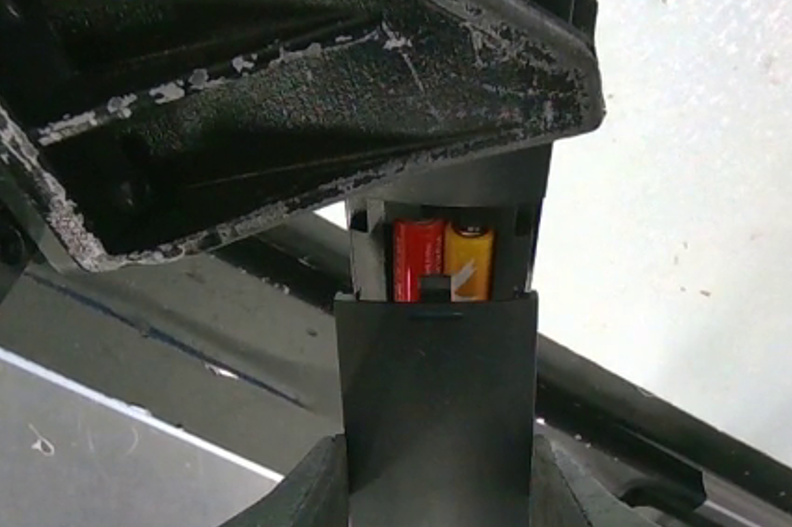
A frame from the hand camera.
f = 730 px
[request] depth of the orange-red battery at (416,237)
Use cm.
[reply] 12.9 cm
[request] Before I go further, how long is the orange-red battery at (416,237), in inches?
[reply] 0.6 in
